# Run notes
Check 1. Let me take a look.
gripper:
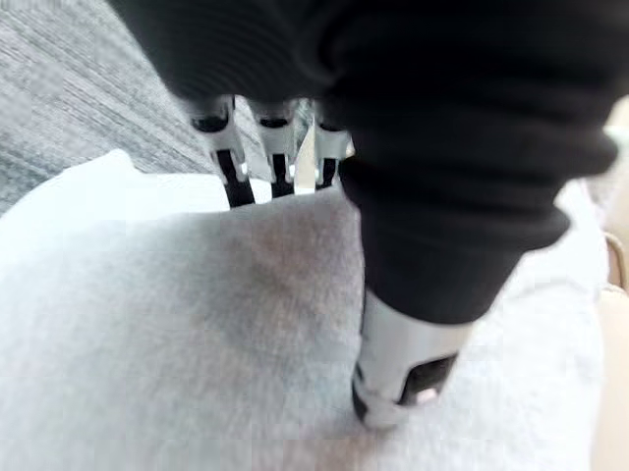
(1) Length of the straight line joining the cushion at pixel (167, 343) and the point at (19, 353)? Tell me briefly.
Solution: Close to 0.06 m.
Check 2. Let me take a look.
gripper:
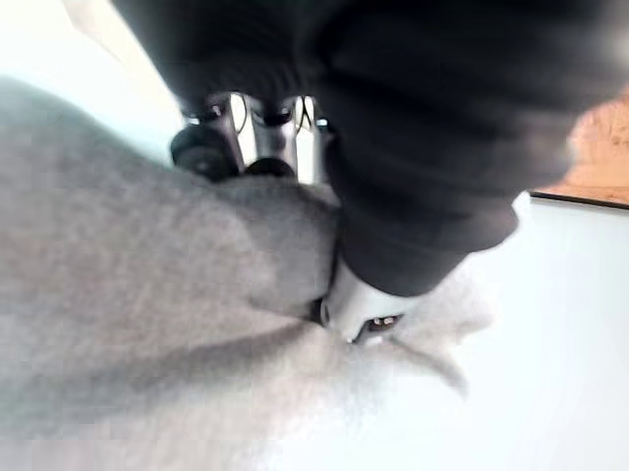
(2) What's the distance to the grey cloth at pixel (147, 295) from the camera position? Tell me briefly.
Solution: Roughly 0.10 m.
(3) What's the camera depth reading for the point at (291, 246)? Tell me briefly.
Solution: 0.11 m.
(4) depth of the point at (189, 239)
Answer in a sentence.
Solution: It's roughly 0.10 m from the lens.
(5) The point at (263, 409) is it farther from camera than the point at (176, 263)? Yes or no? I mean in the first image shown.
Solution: no
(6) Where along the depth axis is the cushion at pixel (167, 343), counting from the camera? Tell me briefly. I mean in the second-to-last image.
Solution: Close to 0.10 m.
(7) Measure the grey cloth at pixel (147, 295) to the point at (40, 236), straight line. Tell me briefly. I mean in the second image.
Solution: 0.03 m or so.
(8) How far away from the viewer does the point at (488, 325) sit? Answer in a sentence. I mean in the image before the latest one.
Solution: I'd say 0.11 m.
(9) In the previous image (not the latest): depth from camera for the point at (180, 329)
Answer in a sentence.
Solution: I'd estimate 0.10 m.
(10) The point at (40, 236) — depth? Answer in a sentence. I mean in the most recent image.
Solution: The camera is 0.09 m from the point at (40, 236).
